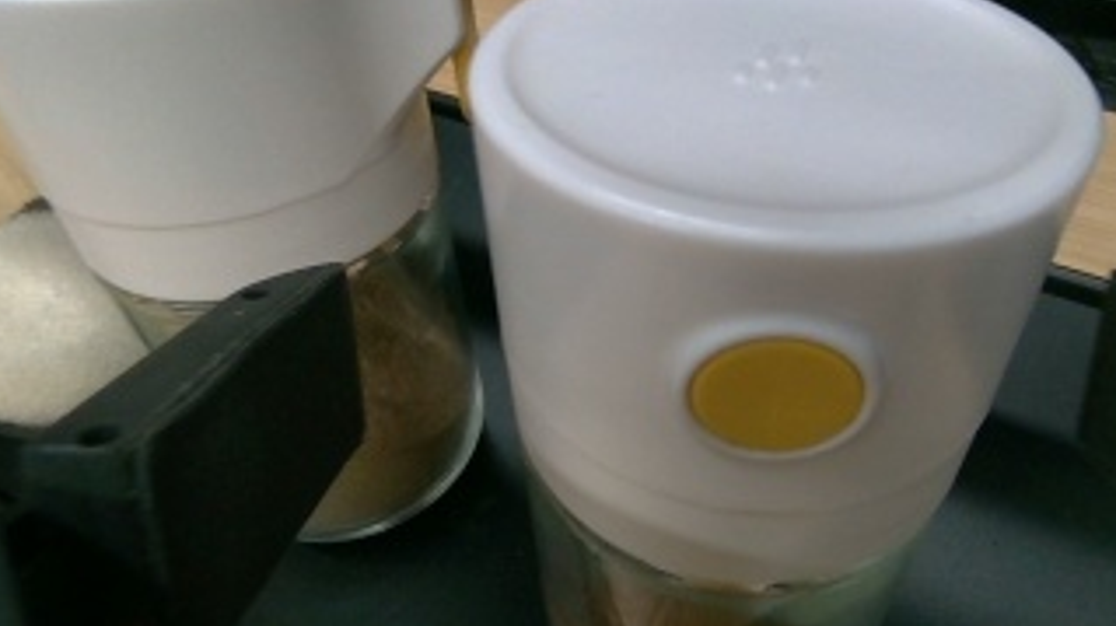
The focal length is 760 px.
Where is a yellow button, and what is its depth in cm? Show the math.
Position in the image: (778, 389)
Edges: (690, 395), (862, 395)
Size in pixels = 862 - 690 = 172 px
Actual size: about 1.4 cm
Depth = focal length * actual size / size in pixels = 760 * 1.4 / 172 = 6.2 cm
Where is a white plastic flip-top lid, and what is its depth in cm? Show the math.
Position in the image: (750, 82)
Edges: (474, 71), (1095, 102)
Size in pixels = sqrt((1095 - 474)^2 + (102 - 71)^2) = 622 px
Actual size: about 5.6 cm
Depth = focal length * actual size / size in pixels = 760 * 5.6 / 622 = 6.8 cm
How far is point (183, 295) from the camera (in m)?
0.113
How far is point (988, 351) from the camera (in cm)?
6.9
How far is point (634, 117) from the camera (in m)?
0.066
